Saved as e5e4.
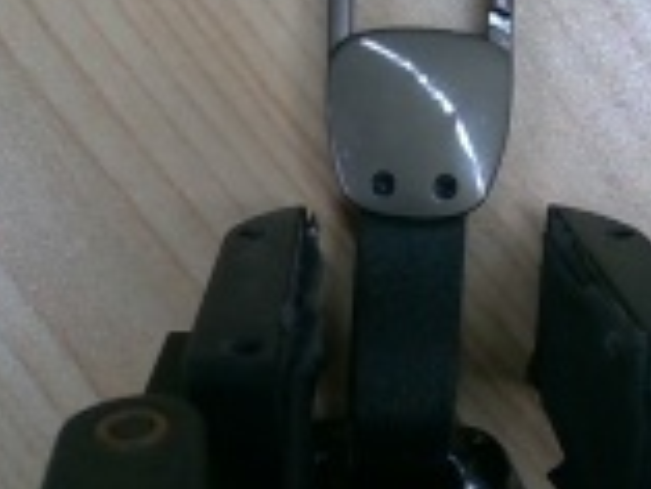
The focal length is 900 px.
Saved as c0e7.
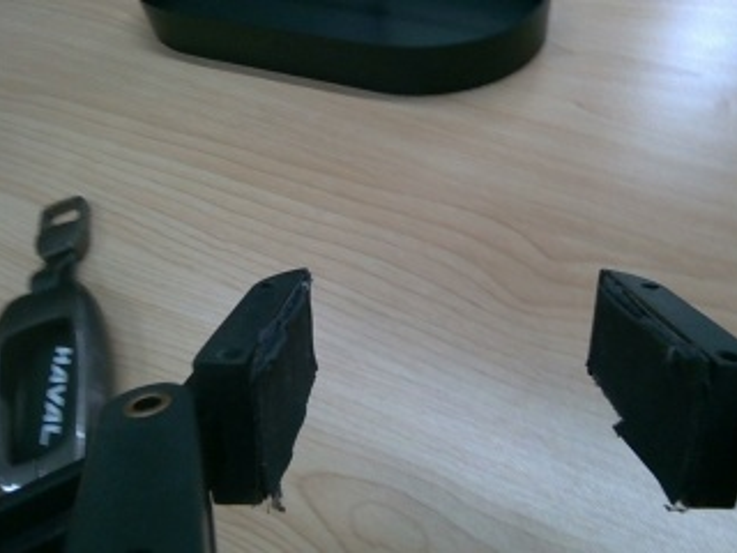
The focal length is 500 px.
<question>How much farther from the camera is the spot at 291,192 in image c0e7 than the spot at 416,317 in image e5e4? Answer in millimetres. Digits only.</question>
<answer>164</answer>
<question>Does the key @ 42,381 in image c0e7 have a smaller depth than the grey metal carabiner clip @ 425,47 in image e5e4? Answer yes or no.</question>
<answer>No</answer>
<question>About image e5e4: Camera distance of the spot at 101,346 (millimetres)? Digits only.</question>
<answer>113</answer>
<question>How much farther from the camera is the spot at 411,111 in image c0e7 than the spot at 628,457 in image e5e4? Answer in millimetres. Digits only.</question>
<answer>205</answer>
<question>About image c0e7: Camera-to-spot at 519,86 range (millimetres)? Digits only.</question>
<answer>278</answer>
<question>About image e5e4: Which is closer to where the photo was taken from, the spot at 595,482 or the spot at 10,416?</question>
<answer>spot at 595,482</answer>
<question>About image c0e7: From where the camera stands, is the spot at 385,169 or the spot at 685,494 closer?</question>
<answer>spot at 685,494</answer>
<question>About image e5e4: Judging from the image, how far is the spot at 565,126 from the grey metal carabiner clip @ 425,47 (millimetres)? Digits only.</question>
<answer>21</answer>
